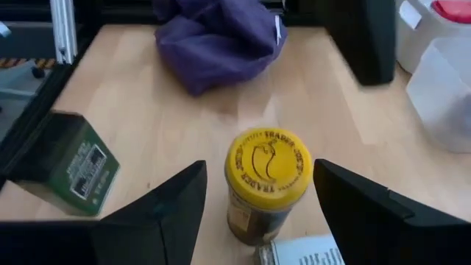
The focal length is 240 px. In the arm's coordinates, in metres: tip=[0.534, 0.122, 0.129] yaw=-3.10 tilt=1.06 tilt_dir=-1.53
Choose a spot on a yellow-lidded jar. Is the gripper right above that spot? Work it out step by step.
Yellow-lidded jar: at (268, 161)
Where the gripper would land: (255, 192)
Error right in the image ~ 0.009 m
Error up in the image ~ 0.018 m
Image right, in the arm's axes = (cos(yaw), sin(yaw)) = (cos(-3.10), sin(-3.10)) = (-0.999, -0.042)
Image up, in the arm's axes = (-sin(yaw), cos(yaw)) = (0.042, -0.999)
Move = error right * image right + error up * image up = 0.009 * (-0.999, -0.042) + 0.018 * (0.042, -0.999) = (-0.008, -0.018) m
Target = tip + move = (0.534, 0.122) + (-0.008, -0.018) = (0.526, 0.104) m
Length of the move = sqrt((-0.008)**2 + (-0.018)**2) = 0.01970 m
Lined up (within 0.02 m)? 0.01970 < 0.02, so yes
